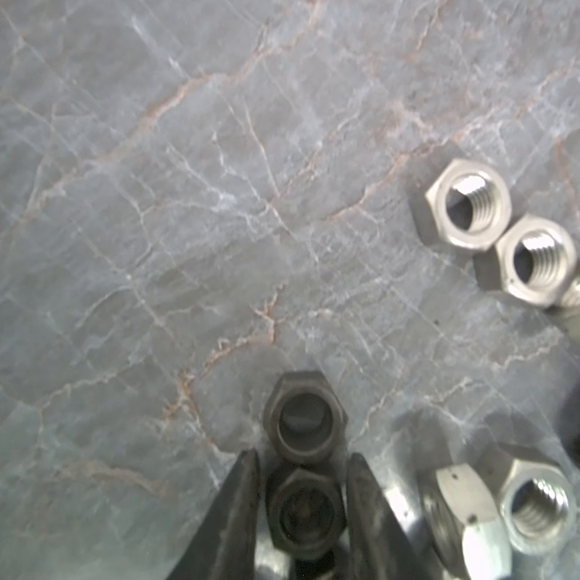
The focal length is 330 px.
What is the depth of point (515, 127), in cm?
10.4
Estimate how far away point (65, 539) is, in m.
0.09
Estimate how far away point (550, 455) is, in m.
0.10
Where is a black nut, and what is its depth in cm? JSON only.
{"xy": [306, 419], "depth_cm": 9.4}
